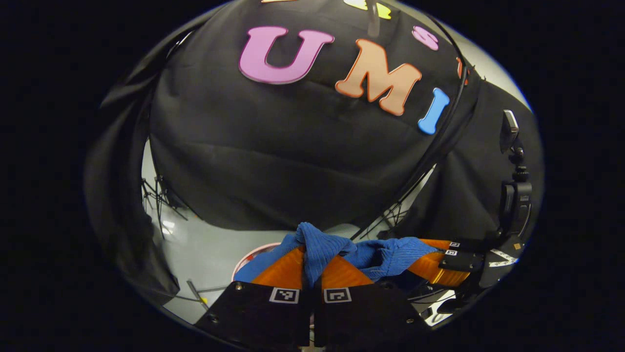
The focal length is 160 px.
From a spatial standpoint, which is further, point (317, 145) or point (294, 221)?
point (294, 221)

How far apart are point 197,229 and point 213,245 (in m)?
0.169

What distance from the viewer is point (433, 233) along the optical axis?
2.385ft

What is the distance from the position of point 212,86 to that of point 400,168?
0.829 meters

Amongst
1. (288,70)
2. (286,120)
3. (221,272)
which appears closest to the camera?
(288,70)

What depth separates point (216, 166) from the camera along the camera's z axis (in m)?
0.587

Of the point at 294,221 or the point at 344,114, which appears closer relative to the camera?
the point at 344,114

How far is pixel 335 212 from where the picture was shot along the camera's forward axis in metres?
0.787

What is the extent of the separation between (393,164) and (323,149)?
32.8 cm

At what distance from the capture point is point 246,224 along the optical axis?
2.862 ft

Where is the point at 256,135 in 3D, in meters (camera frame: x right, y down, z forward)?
(-0.204, -0.175, 0.523)

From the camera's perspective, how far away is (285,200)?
29.74 inches

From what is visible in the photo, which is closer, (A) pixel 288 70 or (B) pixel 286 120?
(A) pixel 288 70

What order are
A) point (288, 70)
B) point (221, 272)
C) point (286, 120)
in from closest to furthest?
point (288, 70)
point (286, 120)
point (221, 272)

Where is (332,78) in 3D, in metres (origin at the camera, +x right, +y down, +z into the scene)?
(0.063, -0.351, 0.393)

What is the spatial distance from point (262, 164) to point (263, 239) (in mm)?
598

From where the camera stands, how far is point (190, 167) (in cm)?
55.2

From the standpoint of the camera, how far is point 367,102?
0.476 meters

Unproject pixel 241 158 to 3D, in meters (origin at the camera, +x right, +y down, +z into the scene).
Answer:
(-0.289, -0.091, 0.593)

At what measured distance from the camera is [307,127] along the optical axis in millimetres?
530

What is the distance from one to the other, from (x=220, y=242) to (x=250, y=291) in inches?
39.07

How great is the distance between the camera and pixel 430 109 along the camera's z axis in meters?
0.494

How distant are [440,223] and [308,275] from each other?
103.2 cm
